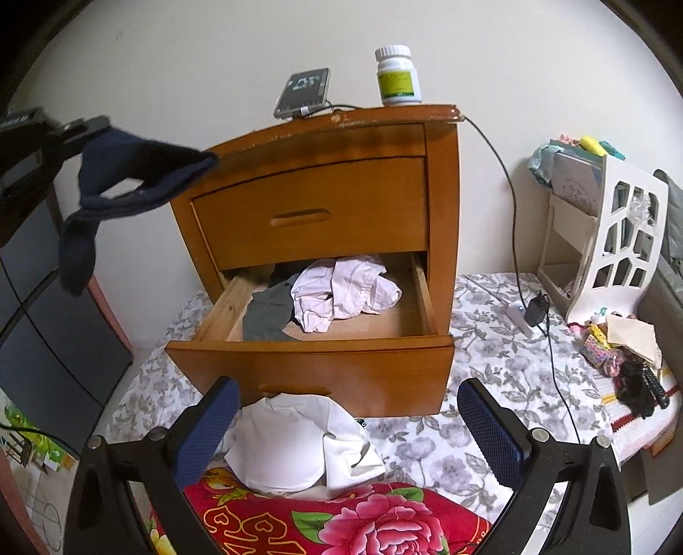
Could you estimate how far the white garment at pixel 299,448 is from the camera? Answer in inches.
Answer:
~11 inches.
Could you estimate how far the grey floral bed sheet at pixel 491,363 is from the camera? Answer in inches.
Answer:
~20 inches.
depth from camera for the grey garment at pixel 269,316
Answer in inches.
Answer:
~17 inches.
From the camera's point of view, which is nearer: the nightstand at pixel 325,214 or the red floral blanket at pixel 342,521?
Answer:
The red floral blanket.
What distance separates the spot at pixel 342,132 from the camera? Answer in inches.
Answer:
~12 inches.
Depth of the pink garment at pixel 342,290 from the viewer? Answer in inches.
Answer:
~17 inches.
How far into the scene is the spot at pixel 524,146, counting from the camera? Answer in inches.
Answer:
~21 inches.
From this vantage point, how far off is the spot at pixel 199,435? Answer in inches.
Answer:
~3 inches.
